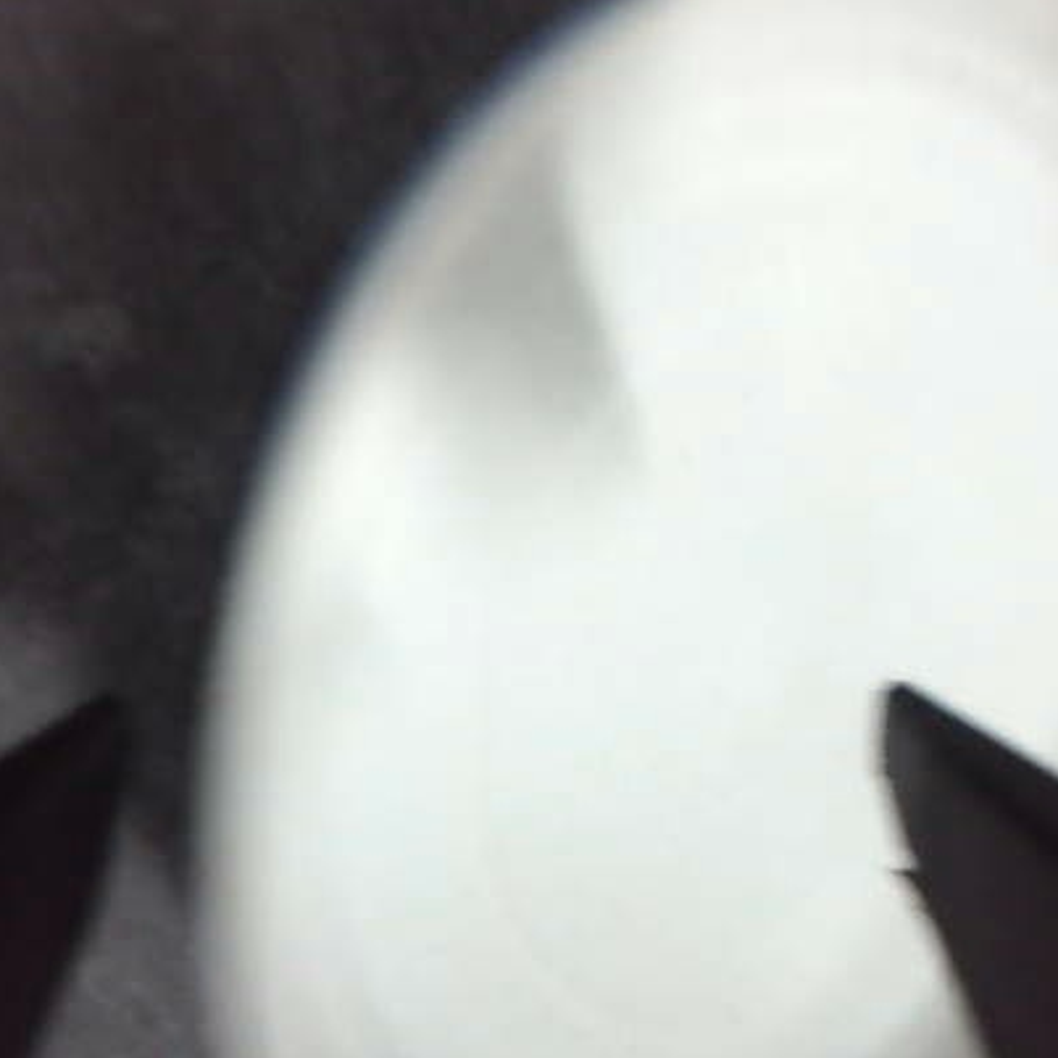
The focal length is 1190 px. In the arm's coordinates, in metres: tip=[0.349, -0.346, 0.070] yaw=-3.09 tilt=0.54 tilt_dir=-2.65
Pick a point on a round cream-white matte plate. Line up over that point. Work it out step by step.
Round cream-white matte plate: at (843, 335)
Where the gripper would land: (375, 625)
Error right in the image ~ 0.079 m
Error up in the image ~ 0.036 m
Image right, in the arm's axes = (cos(yaw), sin(yaw)) = (cos(-3.09), sin(-3.09)) = (-0.999, -0.052)
Image up, in the arm's axes = (-sin(yaw), cos(yaw)) = (0.052, -0.999)
Move = error right * image right + error up * image up = 0.079 * (-0.999, -0.052) + 0.036 * (0.052, -0.999) = (-0.077, -0.040) m
Target = tip + move = (0.349, -0.346) + (-0.077, -0.040) = (0.272, -0.386) m
Length of the move = sqrt((-0.077)**2 + (-0.040)**2) = 0.087 m
Lined up already (within 0.02 m)? 0.087 >= 0.02, so no
